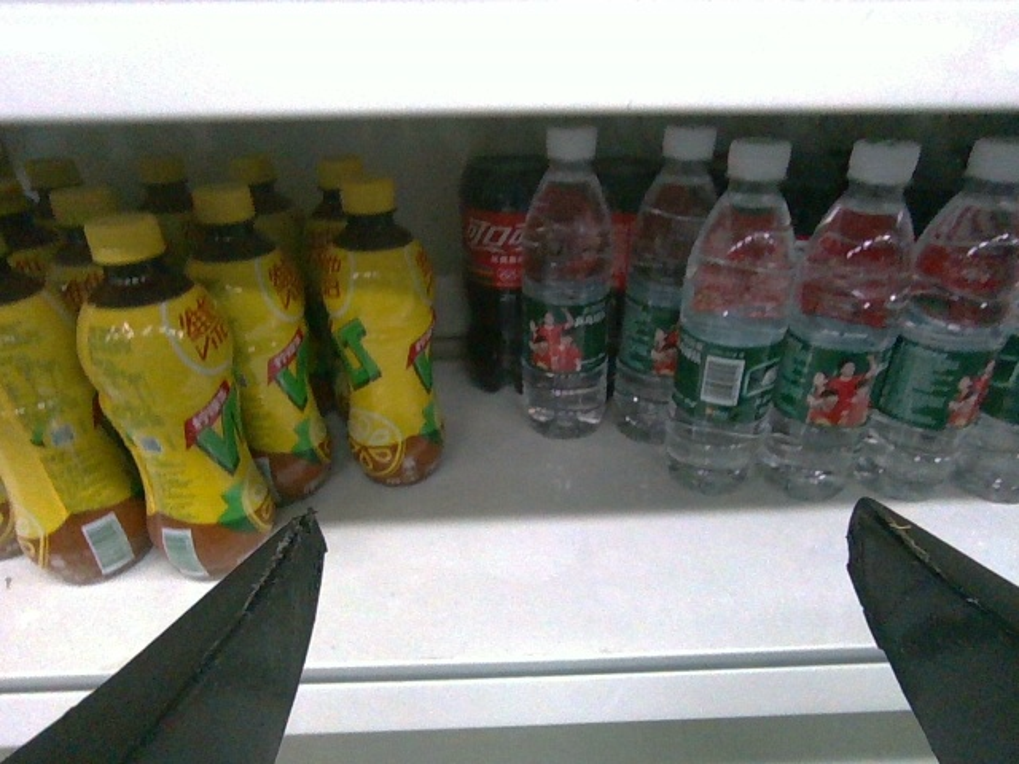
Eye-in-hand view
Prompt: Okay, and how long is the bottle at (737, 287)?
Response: 22.3 cm

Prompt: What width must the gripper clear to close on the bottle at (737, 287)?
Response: 6.2 cm

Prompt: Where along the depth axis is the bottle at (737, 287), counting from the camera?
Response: 36.4 cm

